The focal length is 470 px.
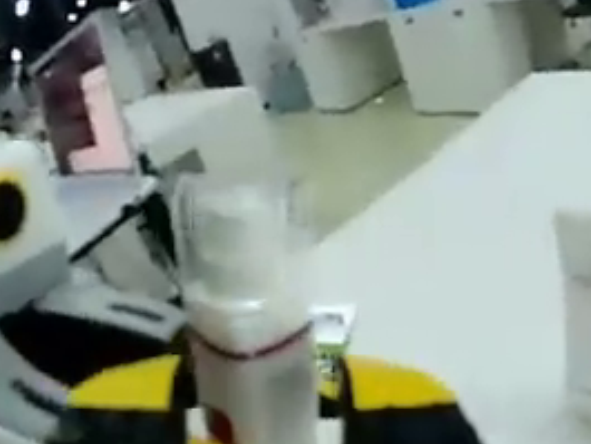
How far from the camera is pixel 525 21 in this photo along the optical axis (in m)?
2.423

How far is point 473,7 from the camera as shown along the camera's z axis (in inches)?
88.85

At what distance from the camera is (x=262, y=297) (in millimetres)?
101

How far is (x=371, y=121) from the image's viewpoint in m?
3.302

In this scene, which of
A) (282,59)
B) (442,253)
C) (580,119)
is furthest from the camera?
(282,59)

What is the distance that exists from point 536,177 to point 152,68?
210.12 inches

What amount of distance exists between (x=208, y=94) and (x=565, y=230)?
227.1 centimetres

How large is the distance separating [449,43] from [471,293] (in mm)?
2453

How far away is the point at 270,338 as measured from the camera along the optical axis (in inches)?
4.08

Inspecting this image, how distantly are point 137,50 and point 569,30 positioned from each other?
4616 mm

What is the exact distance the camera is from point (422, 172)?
776 mm

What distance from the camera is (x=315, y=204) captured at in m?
2.487

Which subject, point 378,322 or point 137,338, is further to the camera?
point 378,322

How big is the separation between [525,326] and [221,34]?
4575 millimetres

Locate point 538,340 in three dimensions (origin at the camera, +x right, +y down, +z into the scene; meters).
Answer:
(0.229, 0.118, 0.390)

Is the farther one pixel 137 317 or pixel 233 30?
pixel 233 30

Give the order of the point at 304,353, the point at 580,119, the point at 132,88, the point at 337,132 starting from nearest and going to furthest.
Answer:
the point at 304,353 → the point at 580,119 → the point at 337,132 → the point at 132,88

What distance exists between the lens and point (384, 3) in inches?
117.72

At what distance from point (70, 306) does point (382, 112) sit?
3421mm

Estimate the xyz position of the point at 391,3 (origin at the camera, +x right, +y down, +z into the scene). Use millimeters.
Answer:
(673, -1457, 2867)

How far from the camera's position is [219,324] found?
0.102 m

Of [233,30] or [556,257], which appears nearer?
[556,257]

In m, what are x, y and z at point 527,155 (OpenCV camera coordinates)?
(0.377, -0.097, 0.684)
